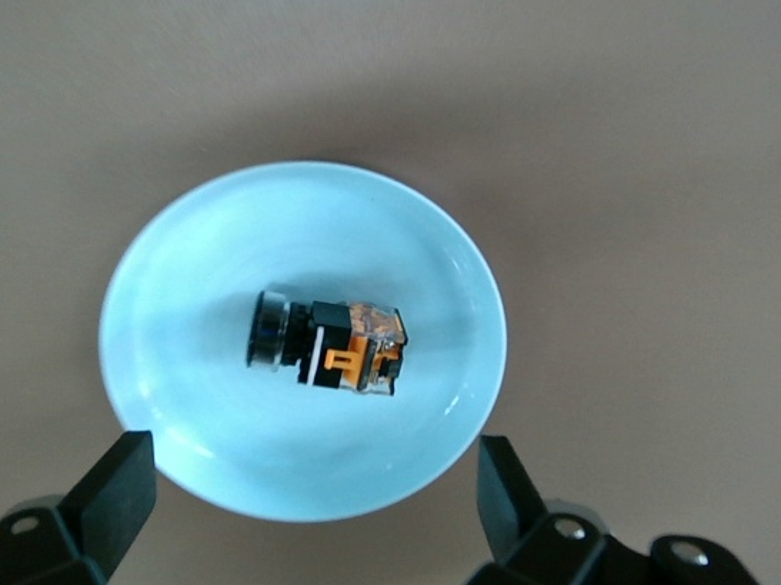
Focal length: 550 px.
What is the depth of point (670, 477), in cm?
31.4
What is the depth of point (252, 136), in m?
0.243
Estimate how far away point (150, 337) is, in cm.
26.3
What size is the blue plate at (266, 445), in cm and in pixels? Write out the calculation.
Actual size ~ 18.6 cm
Opposite edges: (100, 341), (506, 341)
Apparent size = 506 - 100 = 406 px
